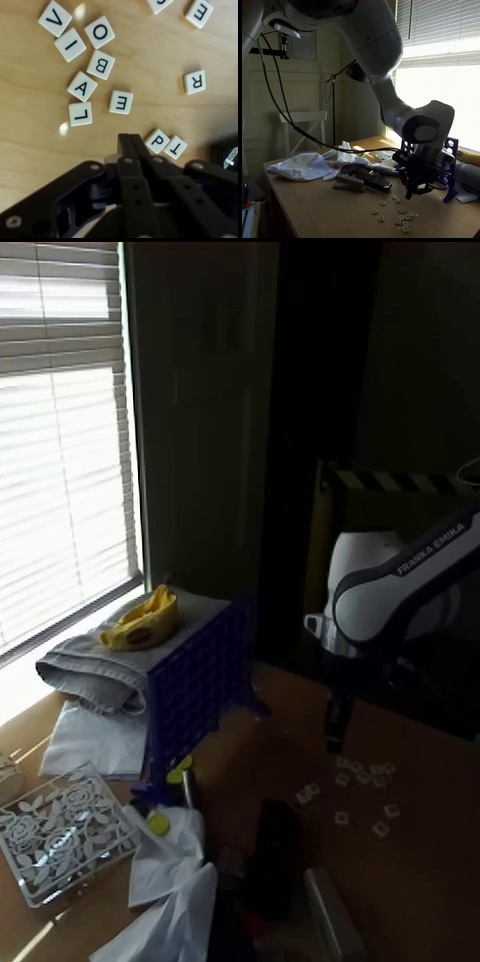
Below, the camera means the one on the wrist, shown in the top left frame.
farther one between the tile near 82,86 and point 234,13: point 234,13
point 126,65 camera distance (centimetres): 20.6
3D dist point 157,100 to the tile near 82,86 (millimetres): 72
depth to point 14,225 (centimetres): 8.0
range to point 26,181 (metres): 0.203
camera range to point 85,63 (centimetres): 19.3
